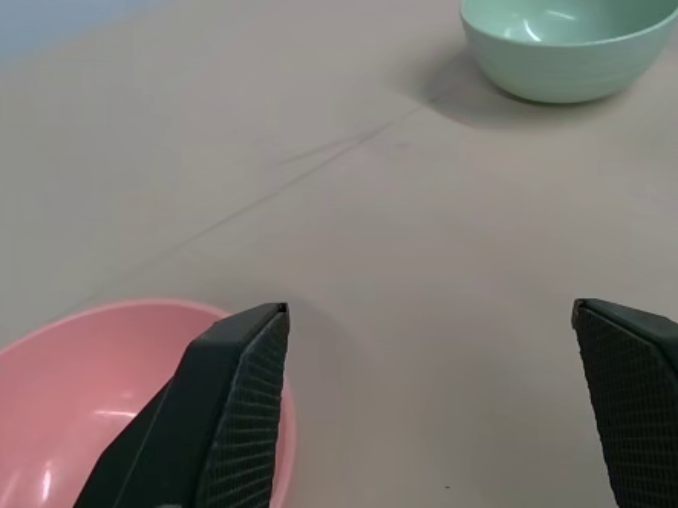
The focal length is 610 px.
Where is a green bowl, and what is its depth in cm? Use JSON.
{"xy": [562, 32], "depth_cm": 41.9}
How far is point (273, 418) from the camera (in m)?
0.09
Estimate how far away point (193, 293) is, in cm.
30.2
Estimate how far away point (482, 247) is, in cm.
29.8
